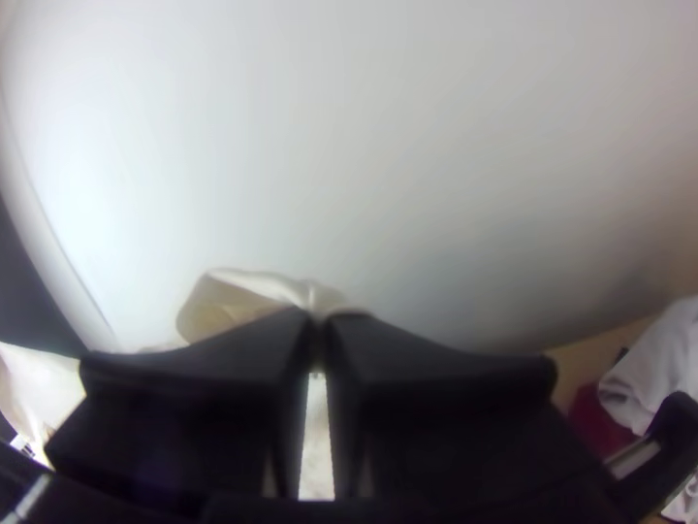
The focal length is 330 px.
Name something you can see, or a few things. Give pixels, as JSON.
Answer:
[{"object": "dark red cloth", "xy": [597, 422]}, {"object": "pale garment", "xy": [697, 348]}]

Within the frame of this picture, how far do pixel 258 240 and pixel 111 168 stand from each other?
40.1 centimetres

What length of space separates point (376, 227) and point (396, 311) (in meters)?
0.161

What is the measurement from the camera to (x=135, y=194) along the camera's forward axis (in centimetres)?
59.5

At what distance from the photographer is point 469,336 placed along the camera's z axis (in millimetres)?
554

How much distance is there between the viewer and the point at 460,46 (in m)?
0.328

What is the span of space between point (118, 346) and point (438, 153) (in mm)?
1277

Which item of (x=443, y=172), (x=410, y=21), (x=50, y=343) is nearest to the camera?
(x=410, y=21)

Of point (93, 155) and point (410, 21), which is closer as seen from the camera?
point (410, 21)

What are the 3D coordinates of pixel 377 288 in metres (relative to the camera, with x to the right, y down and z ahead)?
(0.047, 0.044, 0.549)

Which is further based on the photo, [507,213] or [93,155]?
[93,155]

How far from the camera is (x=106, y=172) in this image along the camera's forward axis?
0.590 metres

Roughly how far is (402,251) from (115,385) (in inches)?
18.89

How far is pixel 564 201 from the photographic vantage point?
398mm

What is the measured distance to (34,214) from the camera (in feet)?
2.739

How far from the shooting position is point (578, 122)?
33.7cm

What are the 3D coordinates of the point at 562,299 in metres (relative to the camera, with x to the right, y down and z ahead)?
(0.360, 0.073, 0.476)

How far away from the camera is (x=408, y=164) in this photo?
429 mm
